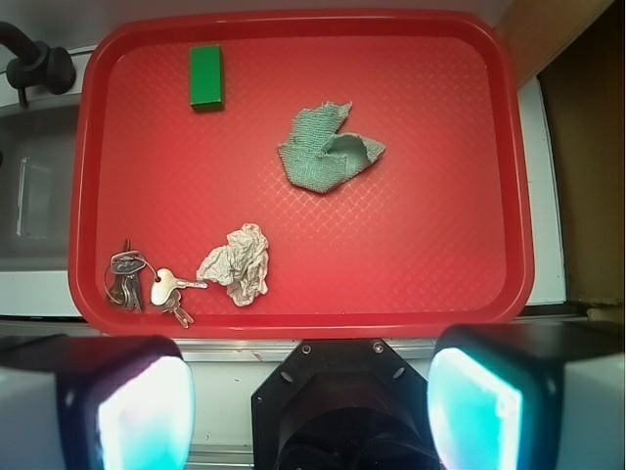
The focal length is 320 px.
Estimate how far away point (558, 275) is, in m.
0.30
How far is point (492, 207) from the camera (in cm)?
30.3
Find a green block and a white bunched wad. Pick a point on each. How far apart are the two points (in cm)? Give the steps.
Green block: pixel (206, 77), depth ≈ 30.9 cm
White bunched wad: pixel (240, 262), depth ≈ 28.6 cm
Gap across the image ≈ 18.2 cm
Depth gap = 30.9 - 28.6 = 2.3 cm
Total distance = sqrt(gap across the image^2 + depth gap^2) = sqrt(18.2^2 + 2.3^2) = 18.3 cm
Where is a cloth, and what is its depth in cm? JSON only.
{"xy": [323, 158], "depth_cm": 29.9}
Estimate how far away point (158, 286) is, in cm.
28.4
